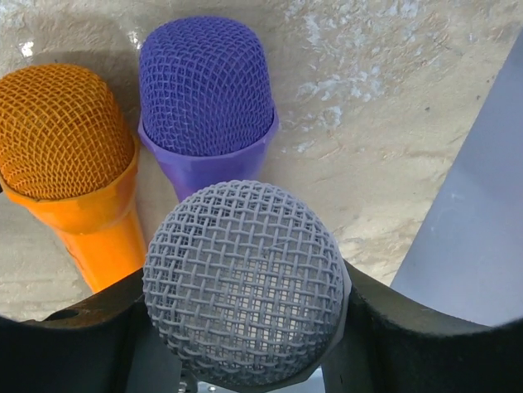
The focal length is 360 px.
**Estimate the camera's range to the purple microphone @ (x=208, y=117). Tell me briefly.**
Its depth is about 0.108 m.

